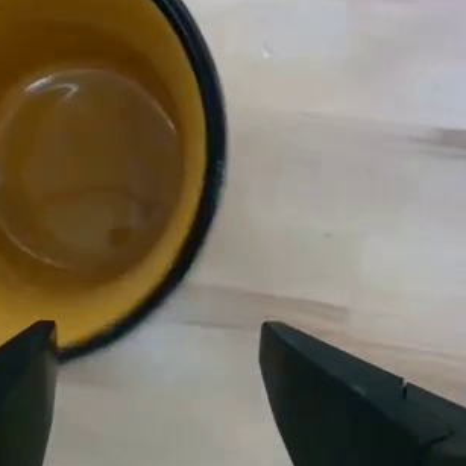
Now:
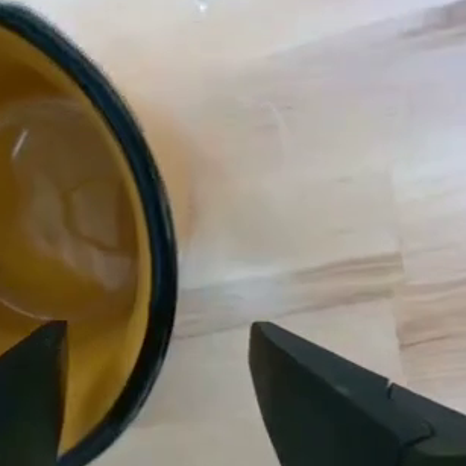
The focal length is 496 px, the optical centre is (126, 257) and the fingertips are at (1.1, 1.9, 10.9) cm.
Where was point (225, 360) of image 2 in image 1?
[178, 350]
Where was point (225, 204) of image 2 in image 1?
[224, 218]
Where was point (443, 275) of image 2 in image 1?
[377, 338]
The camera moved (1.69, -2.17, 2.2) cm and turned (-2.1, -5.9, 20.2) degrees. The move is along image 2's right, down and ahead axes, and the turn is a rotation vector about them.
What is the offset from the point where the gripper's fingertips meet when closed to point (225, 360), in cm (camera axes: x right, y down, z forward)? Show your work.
In image 1: (178, 350)
Lens distortion: small
Without the rotation = (178, 350) rotated by (2.1, 5.9, -20.2) degrees = (255, 300)
Parallax in y = 300 - 360 = -60 px
Pixels from centre = 300 - 257 = 43 px
Depth = (focal length * move down - pixels from centre * move ahead) / parallax = (496 * (-2.17) - 43 * 2.2) / (-60) = (-1076.32 - 94.6) / (-60) = -1170.92 / (-60) = 19.5 cm
Right of the camera = (x - centre x) * depth / focal length = (225 - 126) * 19.5 / 496 = 3.9 cm
Down from the camera = (y - centre y) * depth / focal length = (360 - 257) * 19.5 / 496 = 4.0 cm
From the fingertips = (right, down, depth) - fingertips = (3.9, 4.0, 19.5) - (1.1, 1.9, 10.9) = (2.8, 2.1, 8.6) cm
Would closing now pinch that exact spot? no
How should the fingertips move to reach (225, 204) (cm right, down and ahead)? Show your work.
In image 1: (224, 218)
Lens distortion: small
Without the rotation = (224, 218) rotated by (2.1, 5.9, -20.2) degrees = (254, 157)
Parallax in y = 157 - 204 = -47 px
Pixels from centre = 157 - 257 = -100 px
Depth = (focal length * move down - pixels from centre * move ahead) / parallax = (496 * (-2.17) - (-100) * 2.2) / (-47) = (-1076.32 - (-220)) / (-47) = -856.32 / (-47) = 18.2 cm
Right of the camera = (x - centre x) * depth / focal length = (225 - 126) * 18.2 / 496 = 3.6 cm
Down from the camera = (y - centre y) * depth / focal length = (204 - 257) * 18.2 / 496 = -1.9 cm
From the fingertips = (right, down, depth) - fingertips = (3.6, -1.9, 18.2) - (1.1, 1.9, 10.9) = (2.5, -3.8, 7.3) cm
Would closing now pinch that exact spot? no
